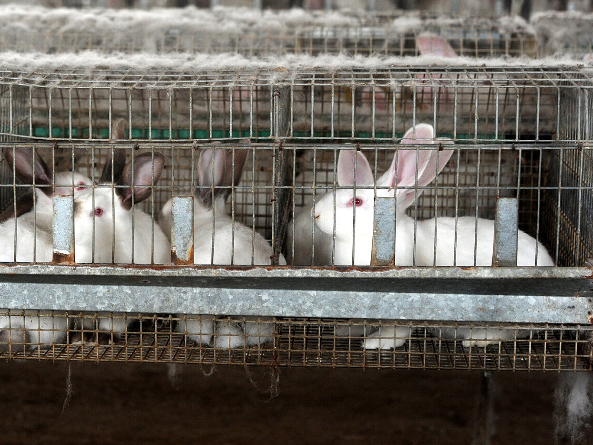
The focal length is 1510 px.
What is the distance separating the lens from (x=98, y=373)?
20.4 ft

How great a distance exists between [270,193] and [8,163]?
4.40 feet

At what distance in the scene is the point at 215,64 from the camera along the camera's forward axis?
14.7 feet

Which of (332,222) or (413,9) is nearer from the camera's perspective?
(332,222)

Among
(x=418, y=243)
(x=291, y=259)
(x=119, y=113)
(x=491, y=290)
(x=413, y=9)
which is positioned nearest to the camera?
(x=491, y=290)

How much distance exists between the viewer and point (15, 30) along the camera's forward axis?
718cm

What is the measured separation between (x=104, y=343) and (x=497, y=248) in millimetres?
1218

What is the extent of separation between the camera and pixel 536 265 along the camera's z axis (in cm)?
414

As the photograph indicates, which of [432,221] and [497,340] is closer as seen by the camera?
[497,340]

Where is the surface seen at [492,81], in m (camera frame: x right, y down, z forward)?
(0.54, -0.39, 4.19)

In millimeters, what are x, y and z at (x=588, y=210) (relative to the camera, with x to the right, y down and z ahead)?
(859, -35, 4439)

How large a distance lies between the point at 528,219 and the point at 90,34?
8.07 ft

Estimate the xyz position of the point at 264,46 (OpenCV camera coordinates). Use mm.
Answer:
(-150, -831, 7139)

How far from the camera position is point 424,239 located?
460 centimetres

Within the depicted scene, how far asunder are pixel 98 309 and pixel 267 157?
275 centimetres

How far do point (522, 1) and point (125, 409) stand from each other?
3816mm

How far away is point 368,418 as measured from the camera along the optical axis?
599 cm

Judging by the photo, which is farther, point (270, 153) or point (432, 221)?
point (270, 153)

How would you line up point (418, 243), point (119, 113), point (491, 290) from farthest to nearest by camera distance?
point (119, 113) → point (418, 243) → point (491, 290)

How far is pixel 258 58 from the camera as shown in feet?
16.4

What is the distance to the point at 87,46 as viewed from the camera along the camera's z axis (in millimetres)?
7200

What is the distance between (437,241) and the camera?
4.64 m

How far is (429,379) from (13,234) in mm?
2289
